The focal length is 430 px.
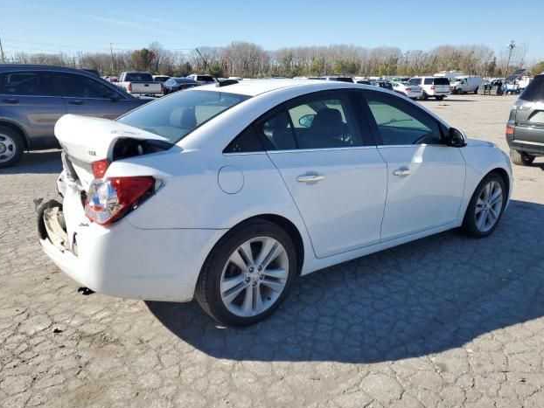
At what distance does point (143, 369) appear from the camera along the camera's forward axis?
8.40 feet

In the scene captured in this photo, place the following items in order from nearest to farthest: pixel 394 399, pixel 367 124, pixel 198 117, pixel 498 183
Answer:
pixel 394 399 < pixel 198 117 < pixel 367 124 < pixel 498 183

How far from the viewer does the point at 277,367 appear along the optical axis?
8.50ft

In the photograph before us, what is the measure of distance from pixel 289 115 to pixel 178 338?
1733 mm

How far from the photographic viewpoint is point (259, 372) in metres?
2.55

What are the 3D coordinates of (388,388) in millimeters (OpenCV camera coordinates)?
(658, 1040, 2417)

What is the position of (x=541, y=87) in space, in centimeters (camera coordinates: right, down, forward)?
(464, -200, 737)

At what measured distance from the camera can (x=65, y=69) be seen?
846cm

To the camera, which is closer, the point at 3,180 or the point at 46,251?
the point at 46,251

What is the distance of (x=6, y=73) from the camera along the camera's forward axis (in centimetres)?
782

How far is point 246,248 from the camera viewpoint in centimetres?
281

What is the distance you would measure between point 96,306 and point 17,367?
2.41ft

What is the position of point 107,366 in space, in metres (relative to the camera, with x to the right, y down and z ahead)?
(-0.99, 0.98, 2.58)

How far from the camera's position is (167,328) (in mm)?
2970

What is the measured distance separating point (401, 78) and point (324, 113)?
5076 centimetres

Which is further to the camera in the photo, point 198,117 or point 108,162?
point 198,117

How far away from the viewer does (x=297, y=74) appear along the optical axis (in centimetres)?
6917

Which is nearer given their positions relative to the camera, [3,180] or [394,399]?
[394,399]

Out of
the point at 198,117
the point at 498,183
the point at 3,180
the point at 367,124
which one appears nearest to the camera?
the point at 198,117

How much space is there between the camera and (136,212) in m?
2.39

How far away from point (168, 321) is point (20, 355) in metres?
0.92

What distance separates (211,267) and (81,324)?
110 centimetres

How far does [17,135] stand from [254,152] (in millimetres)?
7058
